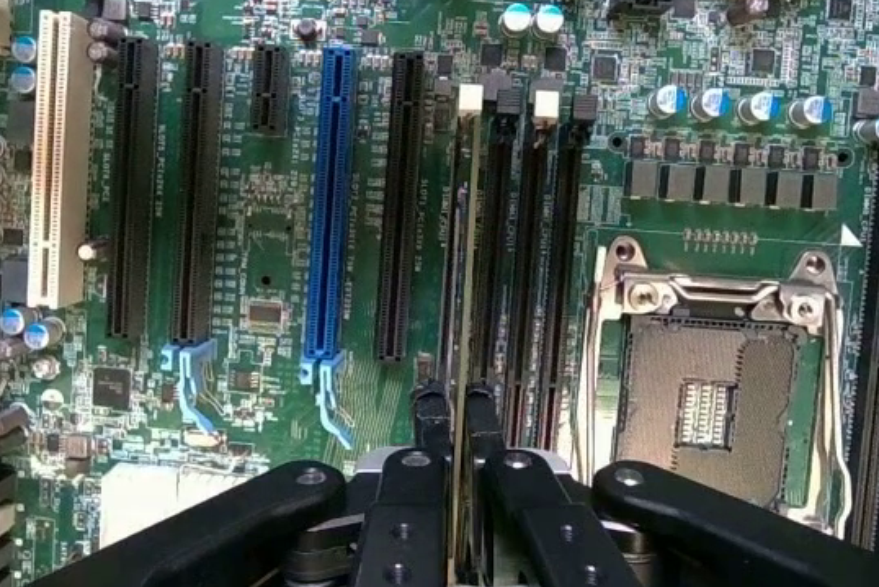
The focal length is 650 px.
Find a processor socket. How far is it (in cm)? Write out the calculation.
Pixel: (714, 386)
Edges: (584, 342), (839, 395)
Apparent size = √((839 - 584)² + (395 - 342)²) = 260 px
Actual size ≈ 7.7 cm
Depth = focal length × actual size / apparent size = 650 × 7.7 / 260 = 19.2 cm
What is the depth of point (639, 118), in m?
0.191
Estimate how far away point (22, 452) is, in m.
0.205
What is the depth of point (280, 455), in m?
0.201
